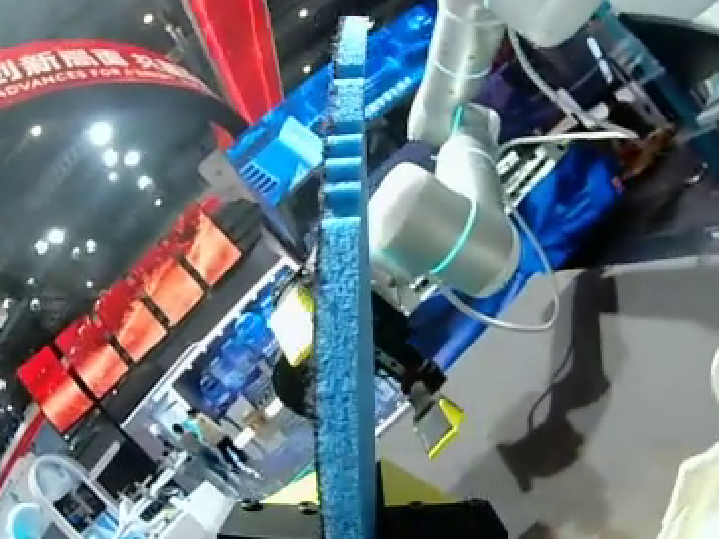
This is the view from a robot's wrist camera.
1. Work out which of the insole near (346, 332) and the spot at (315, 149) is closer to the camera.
The insole near (346, 332).
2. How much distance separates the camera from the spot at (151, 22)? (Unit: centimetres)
About 376.3 cm.
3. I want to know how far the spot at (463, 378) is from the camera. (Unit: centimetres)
About 88.5 cm.
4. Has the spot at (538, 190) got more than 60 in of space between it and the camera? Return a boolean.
True
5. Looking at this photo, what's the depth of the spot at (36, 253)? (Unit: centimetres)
About 457.0 cm.
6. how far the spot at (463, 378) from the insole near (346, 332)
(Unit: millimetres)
About 883 mm.
